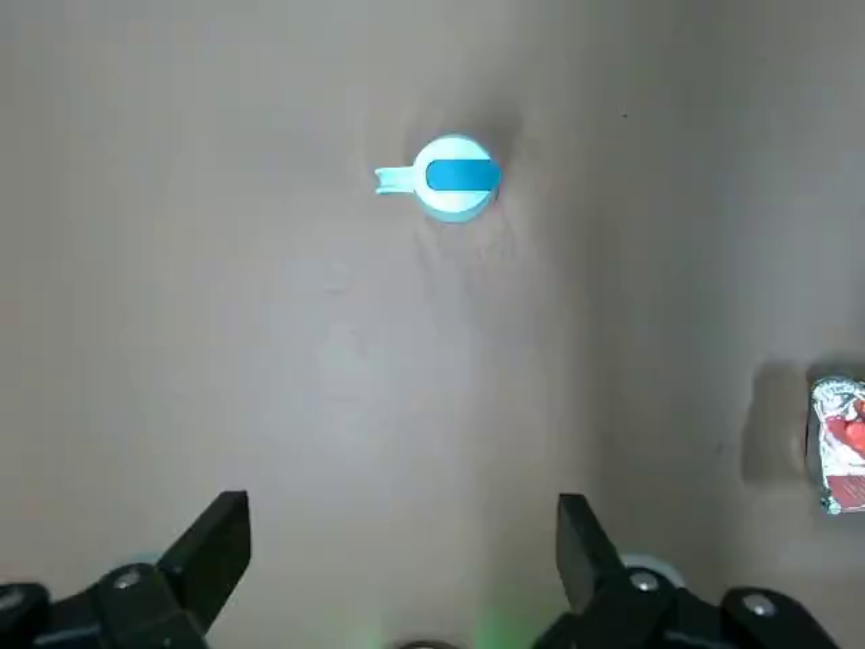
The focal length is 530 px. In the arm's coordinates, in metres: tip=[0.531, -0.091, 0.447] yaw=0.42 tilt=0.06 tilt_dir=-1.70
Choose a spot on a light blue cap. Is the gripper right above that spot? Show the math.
Light blue cap: pixel (454, 179)
Going straight down, the gripper lands at: (447, 305)
Gap right in the image ≈ 0.012 m
Gap up in the image ≈ 0.120 m
Image right, in the arm's axes = (cos(yaw), sin(yaw)) = (cos(0.42), sin(0.42)) = (0.913, 0.408)
Image up, in the arm's axes = (-sin(yaw), cos(yaw)) = (-0.408, 0.913)
Move = gap right × image right + gap up × image up = 0.012 × (0.913, 0.408) + 0.120 × (-0.408, 0.913) = (-0.038, 0.114) m
New position = tip + move = (0.531, -0.091) + (-0.038, 0.114) = (0.493, 0.023) m
Distance to move = √((-0.038)² + 0.114²) = 0.120 m
Lined up (within 0.02 m)? 0.120 ≥ 0.02, so no
